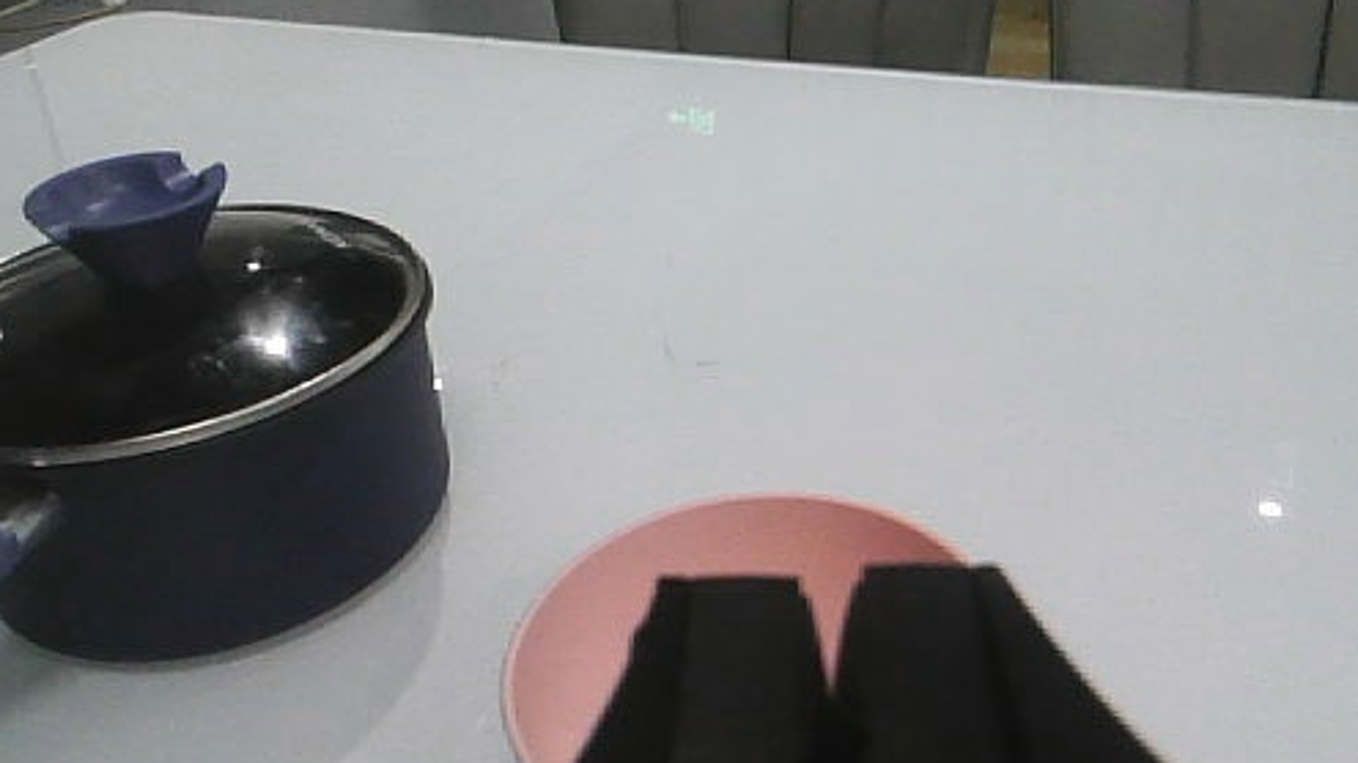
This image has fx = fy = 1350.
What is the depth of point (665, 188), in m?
0.77
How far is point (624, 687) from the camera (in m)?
0.10
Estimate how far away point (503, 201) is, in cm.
76.4
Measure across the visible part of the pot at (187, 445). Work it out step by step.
True span ≈ 15.9 cm
Edge pixels: (187, 171), (187, 654)
Span in the image = 654 - 171 = 483 px
